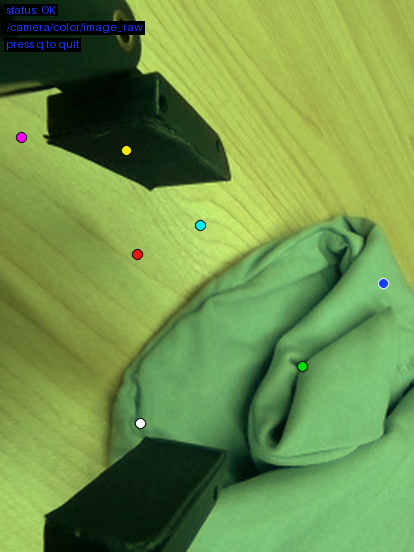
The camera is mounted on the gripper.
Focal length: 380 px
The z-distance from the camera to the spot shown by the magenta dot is 11.3 cm.
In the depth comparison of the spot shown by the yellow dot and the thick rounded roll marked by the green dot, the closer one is the spot shown by the yellow dot.
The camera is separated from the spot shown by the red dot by 13.0 cm.
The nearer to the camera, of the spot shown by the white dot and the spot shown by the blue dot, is the spot shown by the white dot.
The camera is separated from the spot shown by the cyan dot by 14.3 cm.
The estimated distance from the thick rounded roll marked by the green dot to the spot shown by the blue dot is 5.4 cm.
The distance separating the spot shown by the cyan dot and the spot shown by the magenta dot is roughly 6.6 cm.
